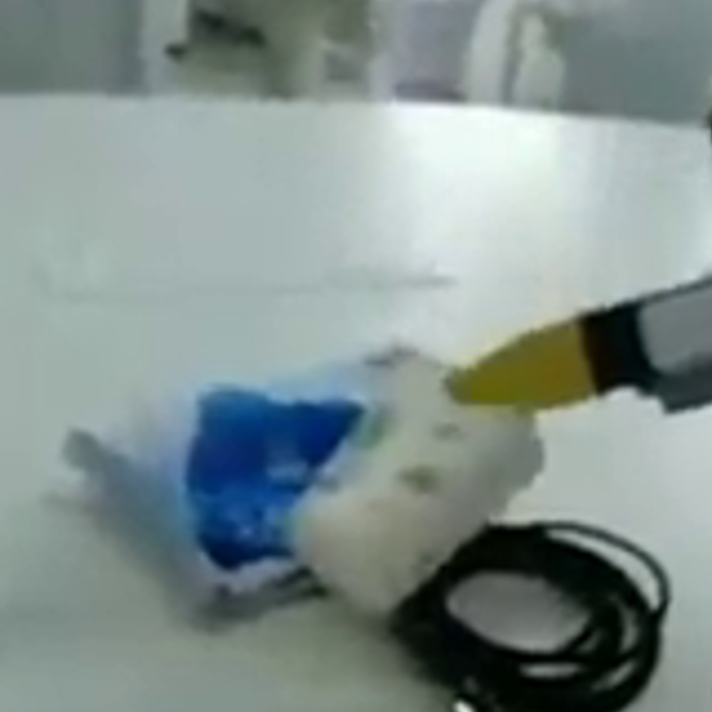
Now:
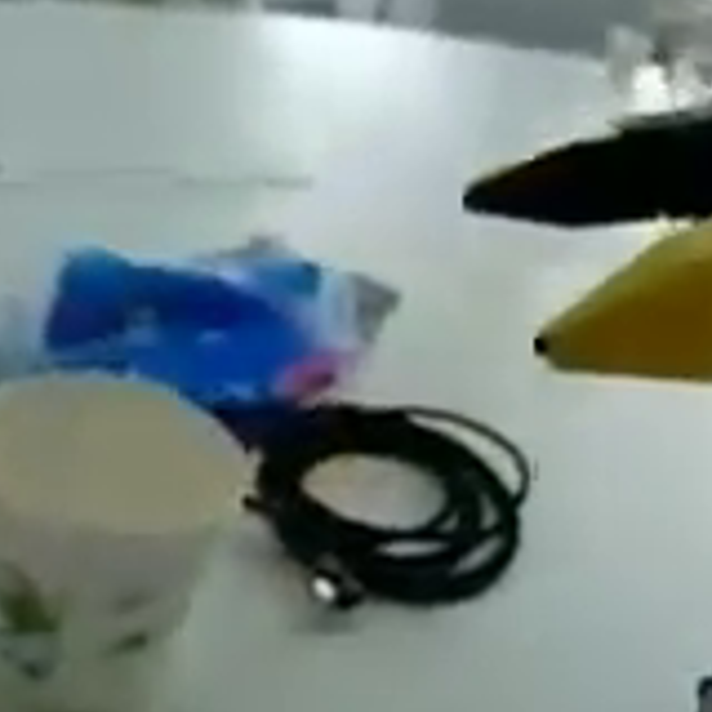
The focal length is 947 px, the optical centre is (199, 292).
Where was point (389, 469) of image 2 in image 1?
[532, 588]
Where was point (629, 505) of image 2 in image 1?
out of view
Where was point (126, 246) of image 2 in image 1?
[265, 377]
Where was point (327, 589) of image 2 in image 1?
out of view
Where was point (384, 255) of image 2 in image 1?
hidden
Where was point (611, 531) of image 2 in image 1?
out of view
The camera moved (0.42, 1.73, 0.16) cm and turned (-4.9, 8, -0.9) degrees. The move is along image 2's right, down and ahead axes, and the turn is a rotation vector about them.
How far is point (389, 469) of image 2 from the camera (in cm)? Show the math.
Match in image 1: (532, 588)
Lens distortion: too large to triangulate
Estimated depth ≈ 38.7 cm
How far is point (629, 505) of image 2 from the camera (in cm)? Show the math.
Match in image 1: out of view, so can't triangulate
Estimated depth ≈ 38.8 cm
